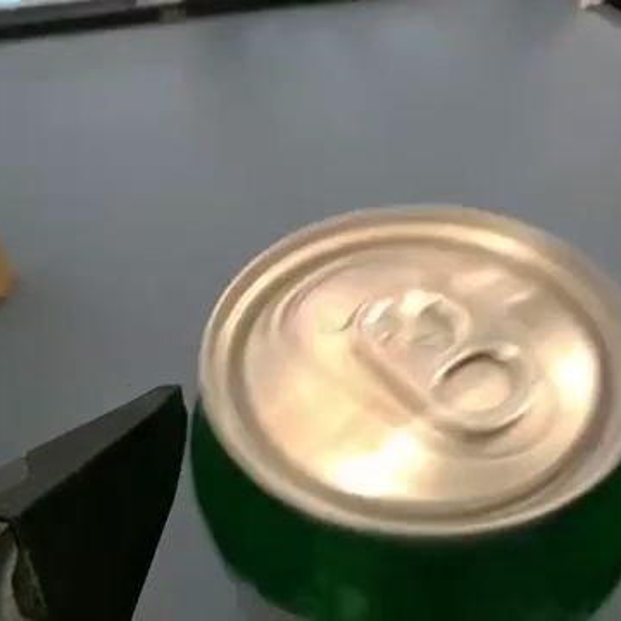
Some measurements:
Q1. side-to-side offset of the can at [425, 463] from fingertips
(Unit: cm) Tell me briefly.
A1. Around 0.2 centimeters right.

